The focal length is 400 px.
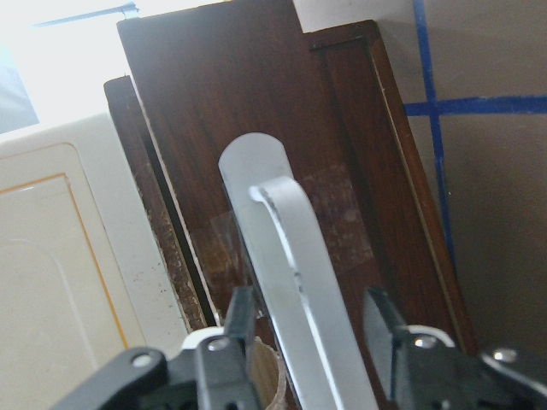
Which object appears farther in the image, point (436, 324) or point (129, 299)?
point (436, 324)

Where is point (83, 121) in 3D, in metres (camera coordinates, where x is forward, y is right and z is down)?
(0.257, -0.127, -0.053)

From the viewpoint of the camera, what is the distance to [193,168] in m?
0.166

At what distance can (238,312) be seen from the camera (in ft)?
0.424

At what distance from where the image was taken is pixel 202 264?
0.546 ft

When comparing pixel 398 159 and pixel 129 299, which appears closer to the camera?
pixel 129 299

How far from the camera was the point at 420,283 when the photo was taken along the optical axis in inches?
11.99

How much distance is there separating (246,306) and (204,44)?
0.357ft

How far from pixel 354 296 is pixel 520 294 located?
13.9 cm

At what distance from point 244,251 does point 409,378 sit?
97 mm

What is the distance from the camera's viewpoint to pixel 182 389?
0.100 m

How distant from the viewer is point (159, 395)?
98 millimetres

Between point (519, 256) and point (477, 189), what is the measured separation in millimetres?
49

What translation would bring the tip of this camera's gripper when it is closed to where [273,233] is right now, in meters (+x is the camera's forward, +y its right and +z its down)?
(0.009, -0.015, -0.026)

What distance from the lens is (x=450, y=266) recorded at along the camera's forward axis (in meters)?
0.310

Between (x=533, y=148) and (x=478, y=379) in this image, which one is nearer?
(x=478, y=379)

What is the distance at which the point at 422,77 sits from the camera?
276 mm

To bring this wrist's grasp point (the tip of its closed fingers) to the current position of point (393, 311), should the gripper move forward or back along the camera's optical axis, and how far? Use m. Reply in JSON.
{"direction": "back", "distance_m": 0.030}

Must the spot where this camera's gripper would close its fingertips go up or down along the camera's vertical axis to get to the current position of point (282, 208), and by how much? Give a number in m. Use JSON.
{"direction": "up", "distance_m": 0.037}

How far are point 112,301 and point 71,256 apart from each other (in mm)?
38

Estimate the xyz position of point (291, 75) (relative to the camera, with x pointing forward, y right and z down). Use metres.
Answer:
(0.180, 0.005, -0.058)

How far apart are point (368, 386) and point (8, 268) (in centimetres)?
22.4

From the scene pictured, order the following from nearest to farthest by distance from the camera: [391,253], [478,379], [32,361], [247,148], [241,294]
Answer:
1. [478,379]
2. [241,294]
3. [247,148]
4. [32,361]
5. [391,253]

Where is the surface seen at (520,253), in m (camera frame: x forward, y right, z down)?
(0.249, 0.150, 0.031)

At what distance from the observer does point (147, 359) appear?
3.96 inches

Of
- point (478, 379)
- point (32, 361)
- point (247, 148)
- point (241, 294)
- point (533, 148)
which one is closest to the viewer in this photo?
point (478, 379)

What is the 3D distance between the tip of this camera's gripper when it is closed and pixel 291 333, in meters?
0.020
